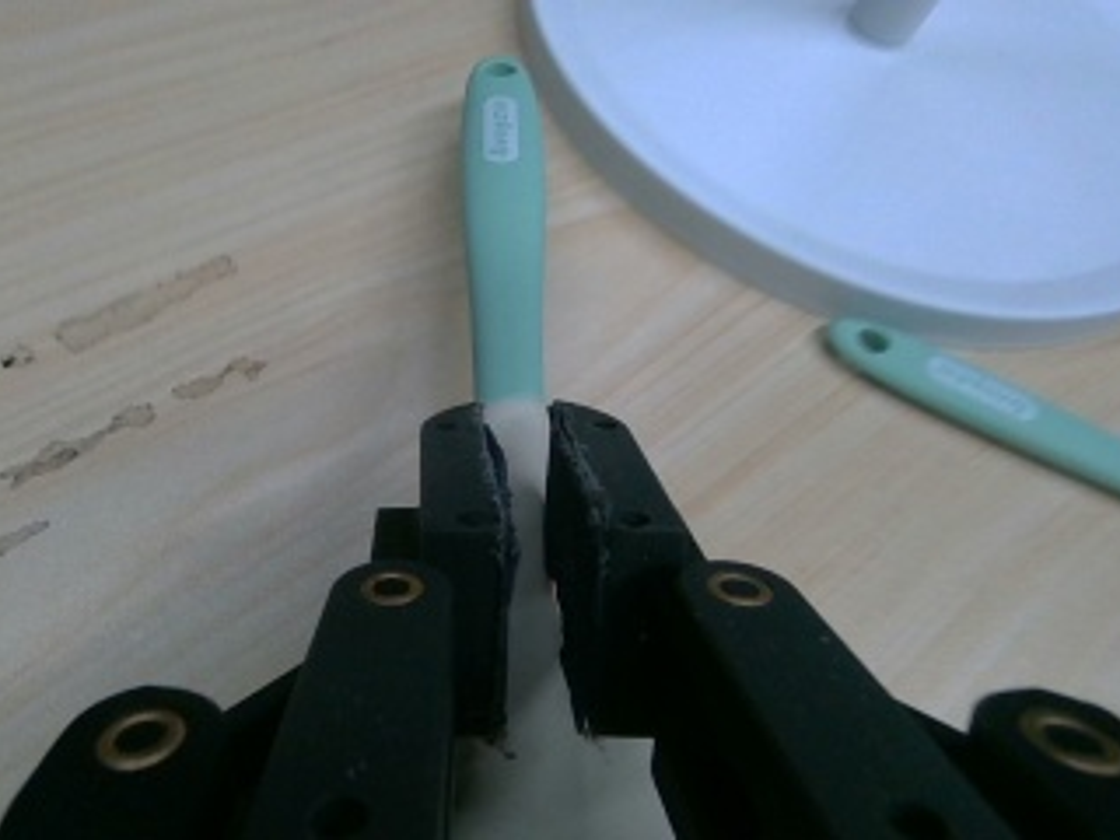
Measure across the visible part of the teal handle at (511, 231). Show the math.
Real span ~ 1.3 cm
Endpoints: (467, 231), (544, 231)
Span in the image = 544 - 467 = 77 px
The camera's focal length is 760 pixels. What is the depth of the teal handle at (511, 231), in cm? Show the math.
Distance from the camera = focal length * real span / span in the image = 760 * 1.3 / 77 = 12.8 cm
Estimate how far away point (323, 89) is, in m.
0.196
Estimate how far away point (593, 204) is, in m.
0.188
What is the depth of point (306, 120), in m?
0.189
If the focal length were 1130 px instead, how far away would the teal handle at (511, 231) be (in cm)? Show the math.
Distance from the camera = focal length * real span / span in the image = 1130 * 1.3 / 77 = 19.1 cm
